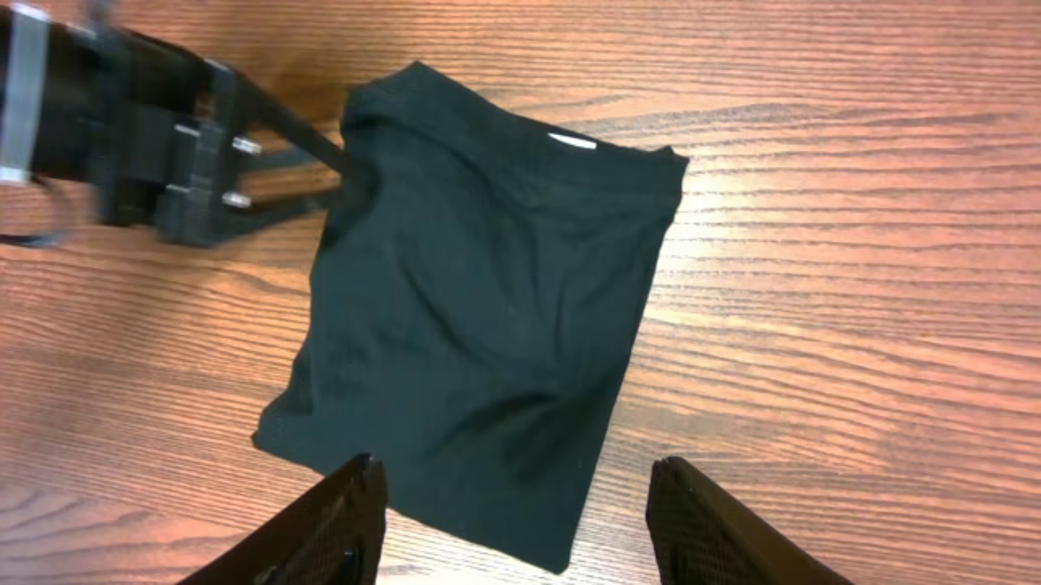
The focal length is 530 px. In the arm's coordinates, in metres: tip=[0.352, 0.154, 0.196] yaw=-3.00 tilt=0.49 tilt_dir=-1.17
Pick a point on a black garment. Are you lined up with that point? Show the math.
Black garment: pixel (482, 277)
Going straight down, the gripper lands at: (565, 368)
Error right in the picture ≈ -0.047 m
Error up in the picture ≈ 0.052 m
Picture right, in the arm's axes = (cos(yaw), sin(yaw)) = (cos(-3.00), sin(-3.00)) = (-0.990, -0.141)
Picture up, in the arm's axes = (-sin(yaw), cos(yaw)) = (0.141, -0.990)
Move = error right × picture right + error up × picture up = -0.047 × (-0.990, -0.141) + 0.052 × (0.141, -0.990) = (0.054, -0.045) m
Target = tip + move = (0.352, 0.154) + (0.054, -0.045) = (0.406, 0.109) m
Length of the move = √(0.054² + (-0.045)²) = 0.070 m
Lined up (within 0.02 m)? 0.070 ≥ 0.02, so no
